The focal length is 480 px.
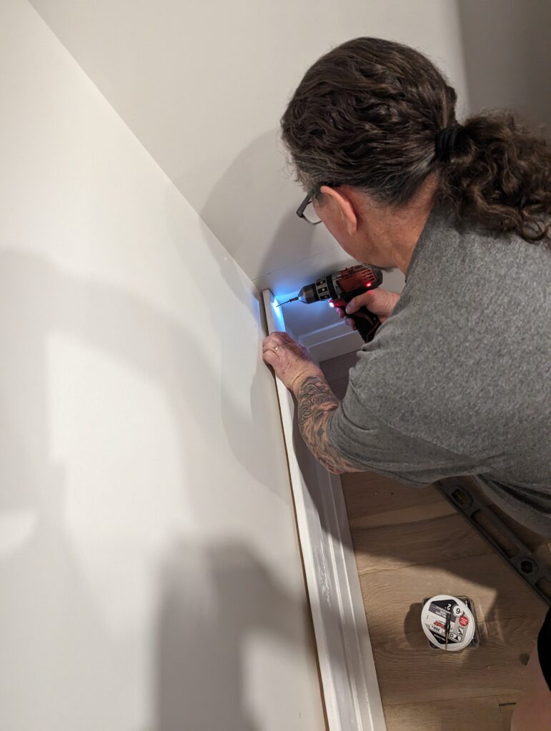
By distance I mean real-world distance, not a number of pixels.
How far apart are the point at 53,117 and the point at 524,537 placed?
4.60 ft

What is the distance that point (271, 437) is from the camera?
115 centimetres

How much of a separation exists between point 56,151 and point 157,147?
33 cm

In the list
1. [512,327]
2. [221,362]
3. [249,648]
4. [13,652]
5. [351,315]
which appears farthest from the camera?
[351,315]

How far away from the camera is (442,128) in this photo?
2.22 feet

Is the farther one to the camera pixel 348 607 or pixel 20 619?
pixel 348 607

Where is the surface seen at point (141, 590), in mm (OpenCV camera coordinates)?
(-167, 280, 596)

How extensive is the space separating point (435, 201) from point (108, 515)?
2.01ft

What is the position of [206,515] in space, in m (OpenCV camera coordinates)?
(-0.11, 0.24, 0.78)

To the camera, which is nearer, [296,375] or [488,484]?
[488,484]

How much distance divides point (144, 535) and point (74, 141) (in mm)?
594

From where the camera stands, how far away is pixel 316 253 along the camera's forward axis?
1.31 m

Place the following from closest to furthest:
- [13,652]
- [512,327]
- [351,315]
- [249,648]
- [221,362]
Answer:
1. [13,652]
2. [512,327]
3. [249,648]
4. [221,362]
5. [351,315]

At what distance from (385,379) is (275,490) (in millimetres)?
518

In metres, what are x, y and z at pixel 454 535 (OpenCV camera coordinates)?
(0.50, 0.48, 1.34)

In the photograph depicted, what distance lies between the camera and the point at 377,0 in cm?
79

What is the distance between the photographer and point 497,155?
64cm

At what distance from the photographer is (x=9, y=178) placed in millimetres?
585

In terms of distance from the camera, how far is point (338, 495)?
1453 mm

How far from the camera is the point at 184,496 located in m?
0.73

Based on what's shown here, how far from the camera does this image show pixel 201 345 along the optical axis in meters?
0.93

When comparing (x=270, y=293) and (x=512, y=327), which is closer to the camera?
(x=512, y=327)

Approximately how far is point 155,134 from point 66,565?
0.80m
